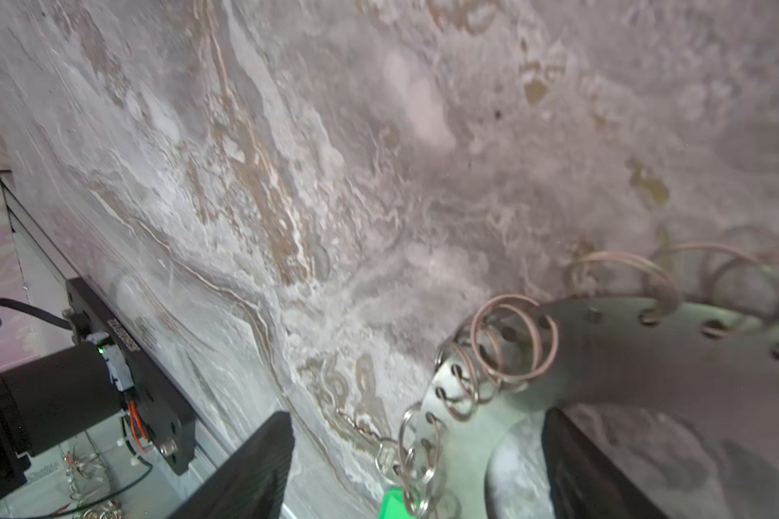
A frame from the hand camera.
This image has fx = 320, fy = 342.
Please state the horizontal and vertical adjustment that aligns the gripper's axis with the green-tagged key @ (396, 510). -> Left 0.6cm and down 5.4cm.
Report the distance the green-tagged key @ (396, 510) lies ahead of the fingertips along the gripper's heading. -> 0.6cm.
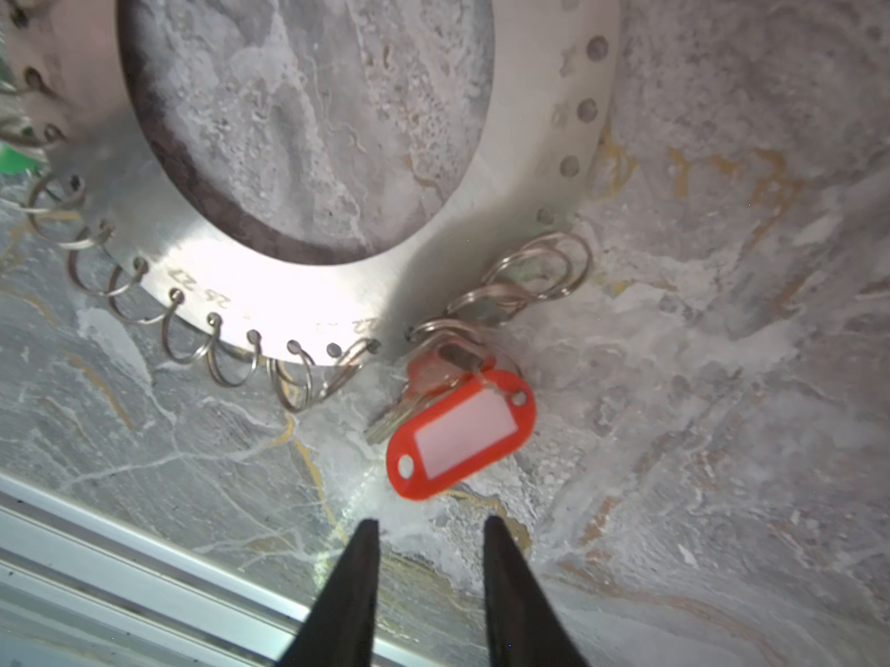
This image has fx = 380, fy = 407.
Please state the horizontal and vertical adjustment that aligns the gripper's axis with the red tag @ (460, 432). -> Right 1.0cm and up 1.8cm.
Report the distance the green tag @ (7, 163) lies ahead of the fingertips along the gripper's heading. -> 4.9cm.
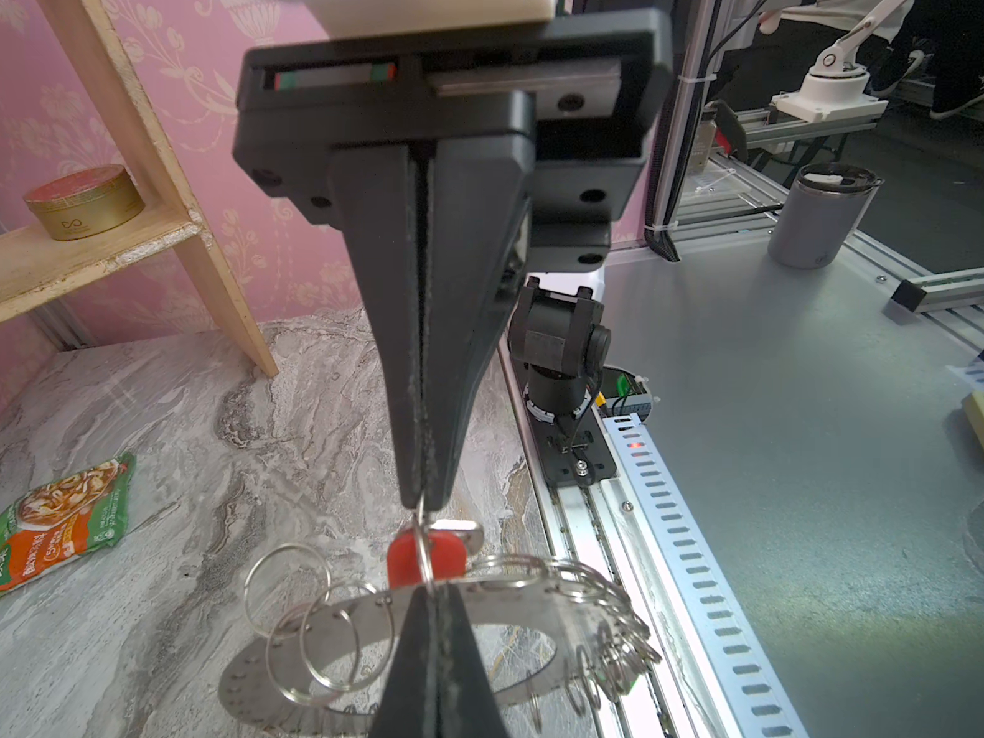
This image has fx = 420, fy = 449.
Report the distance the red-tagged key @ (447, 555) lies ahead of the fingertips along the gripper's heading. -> 1.4cm.
